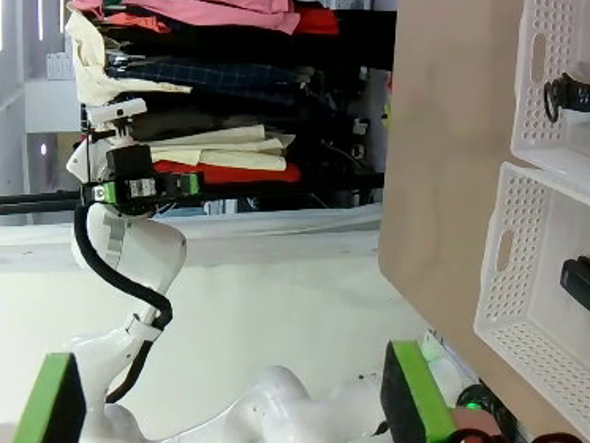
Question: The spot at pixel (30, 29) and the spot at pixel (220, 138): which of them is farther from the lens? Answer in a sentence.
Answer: Of the spot at pixel (30, 29) and the spot at pixel (220, 138), the more remote from the camera is the spot at pixel (30, 29).

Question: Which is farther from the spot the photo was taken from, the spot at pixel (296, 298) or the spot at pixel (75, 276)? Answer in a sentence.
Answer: Checking the spot at pixel (296, 298) against the spot at pixel (75, 276), the farther from the camera turns out to be the spot at pixel (296, 298).

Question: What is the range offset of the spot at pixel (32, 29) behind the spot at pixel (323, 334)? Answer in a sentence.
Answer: How much farther the spot at pixel (32, 29) is than the spot at pixel (323, 334) from the camera: 3.65 m.

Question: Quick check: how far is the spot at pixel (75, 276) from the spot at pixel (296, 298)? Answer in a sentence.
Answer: The real-world distance between the spot at pixel (75, 276) and the spot at pixel (296, 298) is approximately 0.85 m.

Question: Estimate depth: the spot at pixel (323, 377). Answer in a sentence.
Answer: The range from the camera to the spot at pixel (323, 377) is 2.39 m.

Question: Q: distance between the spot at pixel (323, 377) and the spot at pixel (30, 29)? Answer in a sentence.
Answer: The vector from the spot at pixel (323, 377) to the spot at pixel (30, 29) has a length of 5.57 m.

